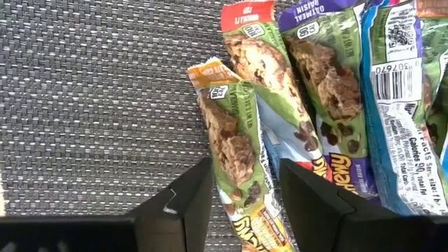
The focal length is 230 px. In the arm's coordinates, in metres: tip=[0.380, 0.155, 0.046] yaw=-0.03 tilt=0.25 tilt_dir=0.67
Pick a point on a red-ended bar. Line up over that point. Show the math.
Red-ended bar: at (262, 56)
Spot straight below the gripper: (243, 163)
Error right in the picture ~ 0.009 m
Error up in the picture ~ 0.053 m
Picture right, in the arm's axes = (cos(yaw), sin(yaw)) = (cos(-0.03), sin(-0.03)) = (1.000, -0.030)
Picture up, in the arm's axes = (-sin(yaw), cos(yaw)) = (0.030, 1.000)
Move = error right * picture right + error up * picture up = 0.009 * (1.000, -0.030) + 0.053 * (0.030, 1.000) = (0.011, 0.053) m
Goal = tip + move = (0.380, 0.155) + (0.011, 0.053) = (0.391, 0.208) m
Distance to move = sqrt(0.011**2 + 0.053**2) = 0.054 m
Lined up before the move (within 0.02 m)? 0.054 >= 0.02, so no
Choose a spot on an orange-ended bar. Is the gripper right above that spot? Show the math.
Orange-ended bar: at (231, 133)
Spot straight below the gripper: (243, 163)
Error right in the picture ~ -0.007 m
Error up in the picture ~ 0.017 m
Picture right, in the arm's axes = (cos(yaw), sin(yaw)) = (cos(-0.03), sin(-0.03)) = (1.000, -0.030)
Picture up, in the arm's axes = (-sin(yaw), cos(yaw)) = (0.030, 1.000)
Move = error right * picture right + error up * picture up = -0.007 * (1.000, -0.030) + 0.017 * (0.030, 1.000) = (-0.006, 0.017) m
Goal = tip + move = (0.380, 0.155) + (-0.006, 0.017) = (0.374, 0.172) m
Distance to move = sqrt((-0.006)**2 + 0.017**2) = 0.018 m
Lined up (within 0.02 m)? 0.018 < 0.02, so yes
